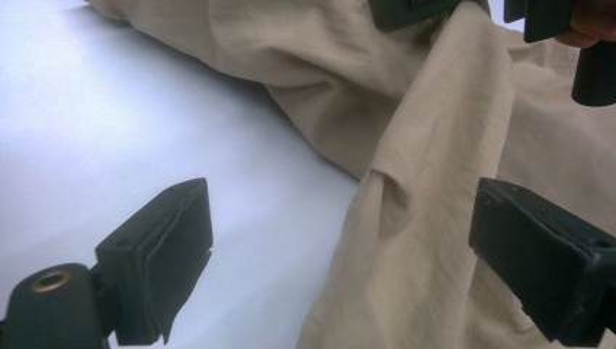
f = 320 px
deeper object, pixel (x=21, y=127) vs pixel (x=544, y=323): Pixel (x=21, y=127)
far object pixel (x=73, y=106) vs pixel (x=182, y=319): Pixel (x=73, y=106)
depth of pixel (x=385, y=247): 139 mm
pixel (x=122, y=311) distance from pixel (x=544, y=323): 90 mm
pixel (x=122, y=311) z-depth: 61 mm
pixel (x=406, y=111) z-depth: 140 mm
